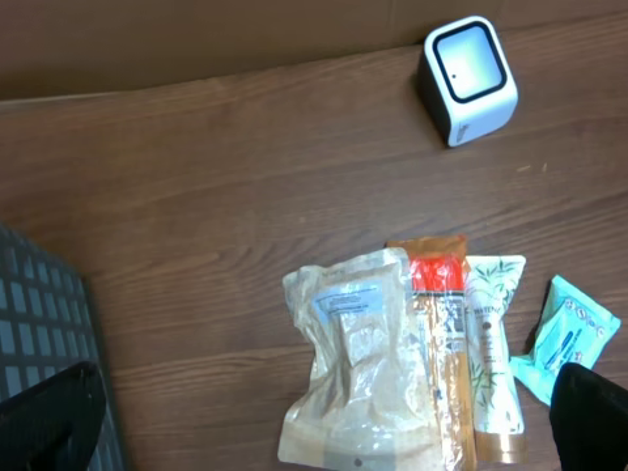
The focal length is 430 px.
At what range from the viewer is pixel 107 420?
1.497ft

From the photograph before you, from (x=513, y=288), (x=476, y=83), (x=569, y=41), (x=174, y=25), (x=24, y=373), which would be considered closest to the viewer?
(x=24, y=373)

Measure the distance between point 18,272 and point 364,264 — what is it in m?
0.337

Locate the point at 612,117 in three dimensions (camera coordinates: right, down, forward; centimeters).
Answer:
(38.7, -15.4, 53.9)

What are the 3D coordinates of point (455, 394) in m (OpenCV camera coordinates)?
(0.144, 0.161, 0.426)

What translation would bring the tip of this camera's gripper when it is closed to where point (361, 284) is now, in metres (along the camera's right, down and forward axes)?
(0.051, 0.019, 0.368)

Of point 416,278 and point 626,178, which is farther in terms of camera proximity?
point 626,178

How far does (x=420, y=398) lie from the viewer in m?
0.428

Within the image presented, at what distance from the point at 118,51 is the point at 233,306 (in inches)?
14.85

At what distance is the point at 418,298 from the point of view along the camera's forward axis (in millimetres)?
459

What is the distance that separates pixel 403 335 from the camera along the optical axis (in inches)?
17.65

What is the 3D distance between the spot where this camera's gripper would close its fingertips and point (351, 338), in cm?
35.8

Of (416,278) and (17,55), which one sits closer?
(416,278)

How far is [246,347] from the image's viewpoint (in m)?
0.495

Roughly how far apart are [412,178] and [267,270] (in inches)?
8.48

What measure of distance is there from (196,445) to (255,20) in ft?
1.684

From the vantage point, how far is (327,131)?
56.5 centimetres

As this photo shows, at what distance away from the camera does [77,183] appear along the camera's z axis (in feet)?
1.879

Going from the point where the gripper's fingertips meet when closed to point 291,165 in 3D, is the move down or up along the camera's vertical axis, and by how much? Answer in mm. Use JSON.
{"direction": "up", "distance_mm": 125}

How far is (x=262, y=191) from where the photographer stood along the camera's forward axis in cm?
54.8

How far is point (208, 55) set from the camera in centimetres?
58.9

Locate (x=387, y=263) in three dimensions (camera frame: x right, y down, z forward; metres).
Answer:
(0.083, 0.031, 0.473)

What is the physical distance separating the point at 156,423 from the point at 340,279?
265 mm

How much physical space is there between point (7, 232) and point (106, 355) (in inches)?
7.45

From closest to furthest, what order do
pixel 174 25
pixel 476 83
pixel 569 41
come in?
pixel 476 83 < pixel 174 25 < pixel 569 41

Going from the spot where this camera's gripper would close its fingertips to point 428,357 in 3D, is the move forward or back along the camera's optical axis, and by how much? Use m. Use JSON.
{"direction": "forward", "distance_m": 0.347}

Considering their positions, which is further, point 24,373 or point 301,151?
point 301,151
